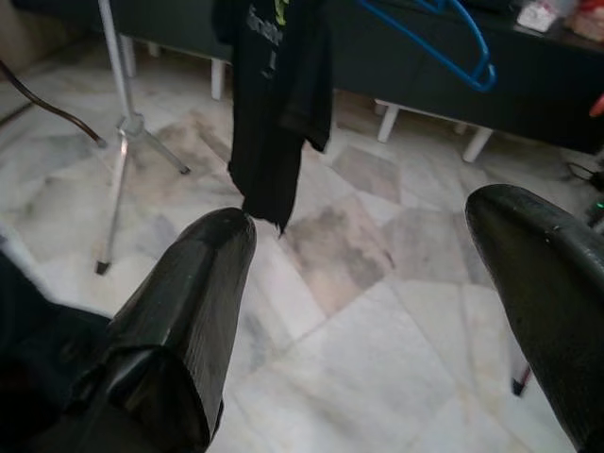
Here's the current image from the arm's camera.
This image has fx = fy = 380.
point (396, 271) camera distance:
110 cm.
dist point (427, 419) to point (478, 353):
24 cm.
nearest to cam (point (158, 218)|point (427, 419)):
Point (427, 419).
